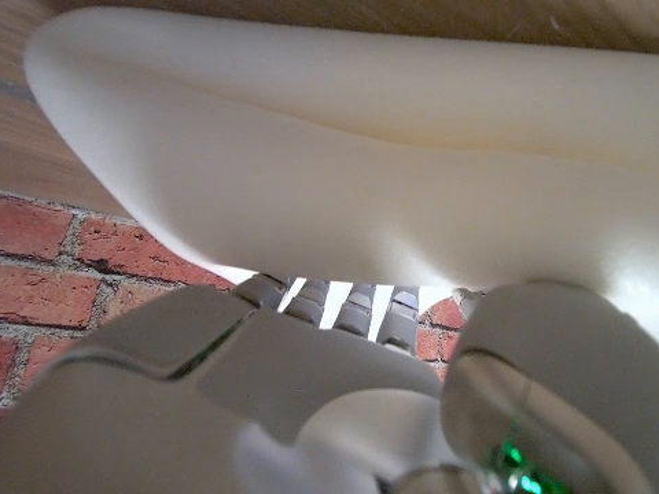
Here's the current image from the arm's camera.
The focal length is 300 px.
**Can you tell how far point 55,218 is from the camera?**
Maybe 422mm.

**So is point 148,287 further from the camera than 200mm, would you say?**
yes

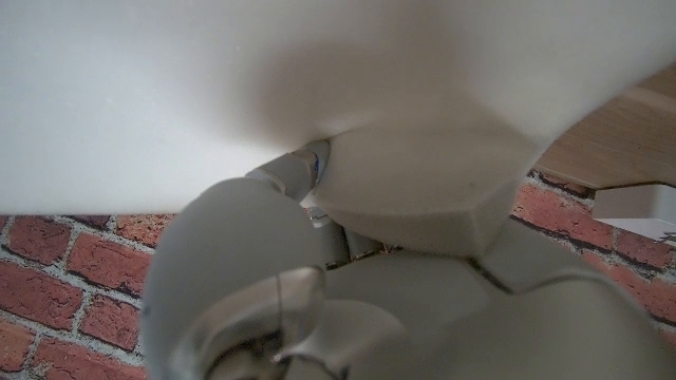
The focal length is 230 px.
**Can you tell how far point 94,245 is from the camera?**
Maybe 339mm.

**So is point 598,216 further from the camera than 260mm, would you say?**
yes

